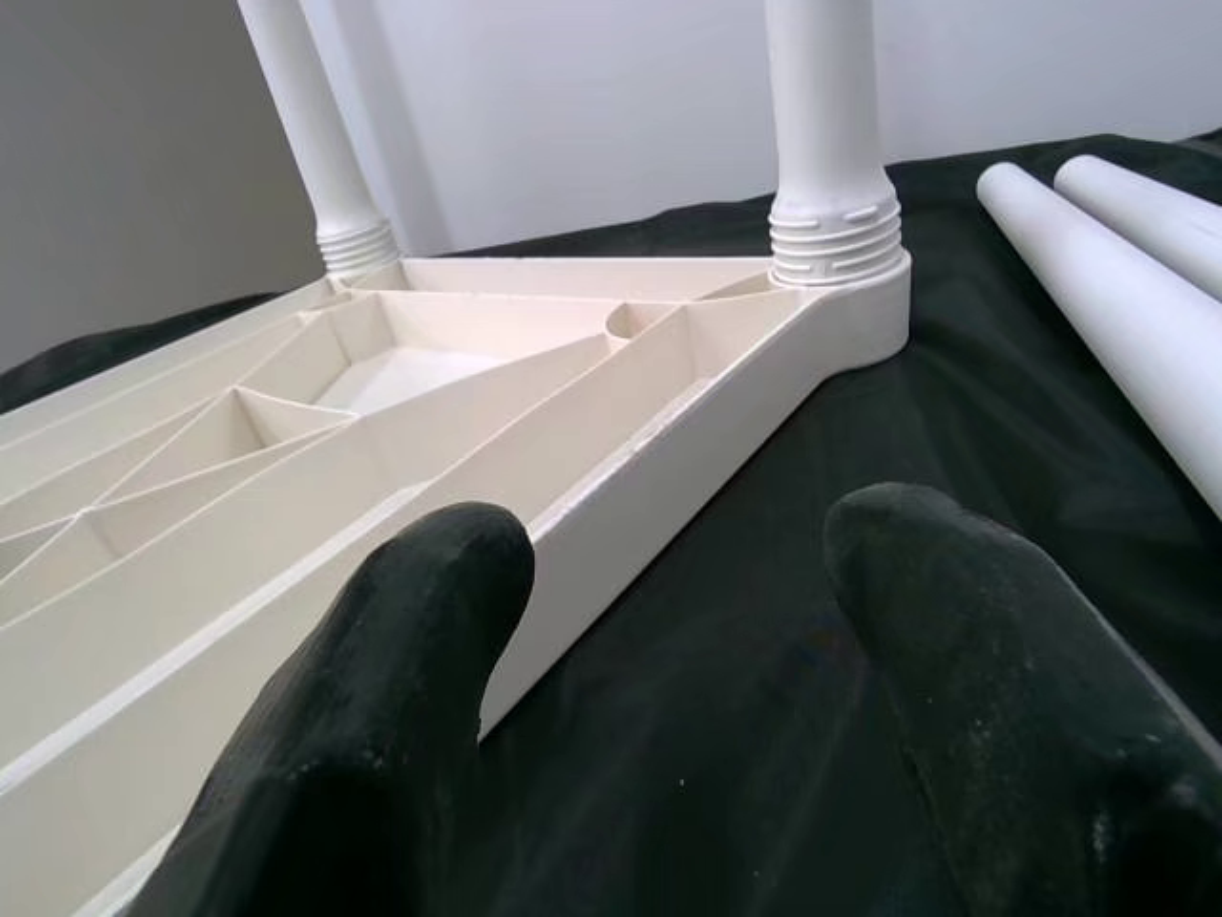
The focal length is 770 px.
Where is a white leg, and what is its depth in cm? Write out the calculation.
Location: (354, 234)
Edge pixels: (288, 141), (342, 123)
Size in the image = √((342 - 288)² + (141 - 123)²) = 57 px
Actual size ≈ 4.1 cm
Distance = focal length × actual size / size in the image = 770 × 4.1 / 57 = 55.4 cm
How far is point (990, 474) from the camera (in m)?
0.219
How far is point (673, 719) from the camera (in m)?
0.169
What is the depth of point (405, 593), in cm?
7.4
